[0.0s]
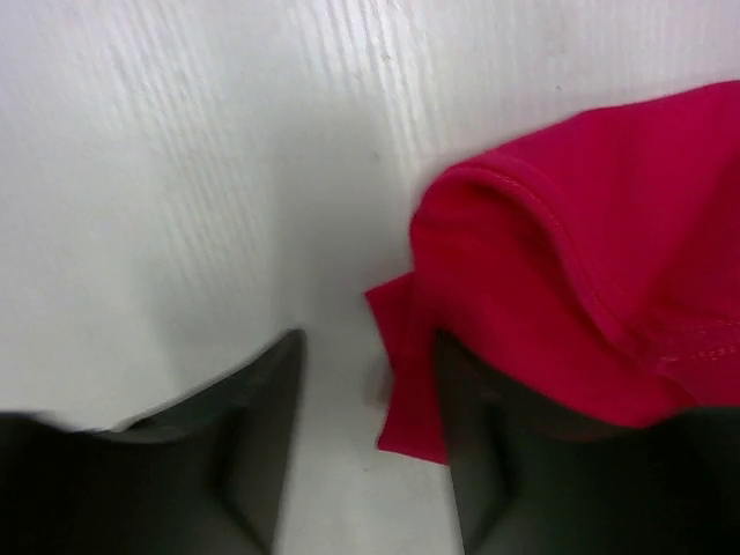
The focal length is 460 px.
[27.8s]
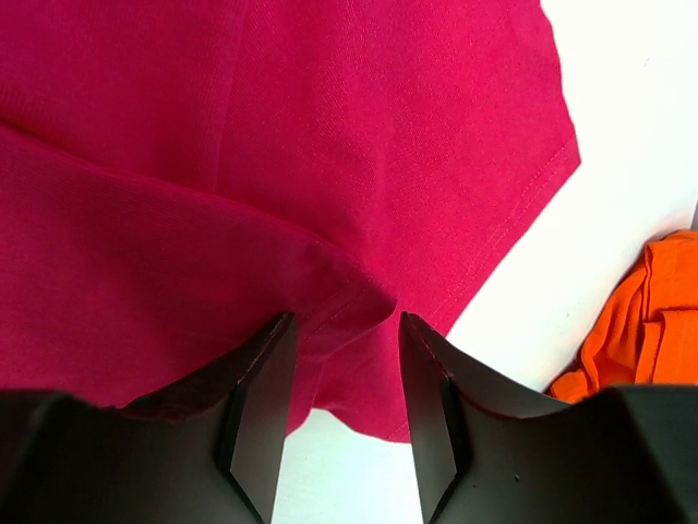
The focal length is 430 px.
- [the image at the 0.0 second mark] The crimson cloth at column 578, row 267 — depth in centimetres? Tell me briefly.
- Approximately 12.5 centimeters.
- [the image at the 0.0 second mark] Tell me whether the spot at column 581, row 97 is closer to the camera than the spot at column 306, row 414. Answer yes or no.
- yes
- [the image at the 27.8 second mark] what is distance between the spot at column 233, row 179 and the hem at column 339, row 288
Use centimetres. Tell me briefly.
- About 5.1 centimeters apart.
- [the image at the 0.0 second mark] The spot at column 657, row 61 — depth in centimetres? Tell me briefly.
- Around 13.1 centimeters.
